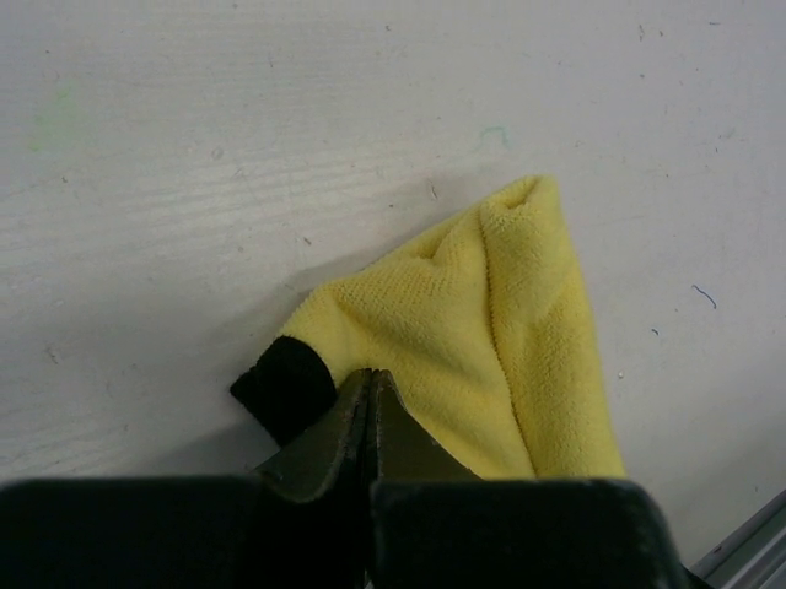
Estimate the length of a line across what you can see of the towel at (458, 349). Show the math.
Physical size: about 11.3 cm
Edges: (235, 394), (593, 322)
Apparent size = sqrt((593 - 235)^2 + (394 - 322)^2) = 365 px
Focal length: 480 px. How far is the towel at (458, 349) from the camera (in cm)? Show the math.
Distance = focal length * physical size / apparent size = 480 * 11.3 / 365 = 14.9 cm
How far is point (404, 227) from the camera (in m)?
0.16
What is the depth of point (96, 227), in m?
0.12
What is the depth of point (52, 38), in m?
0.12
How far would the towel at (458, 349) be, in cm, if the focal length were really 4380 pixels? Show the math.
Distance = focal length * physical size / apparent size = 4380 * 11.3 / 365 = 135.6 cm
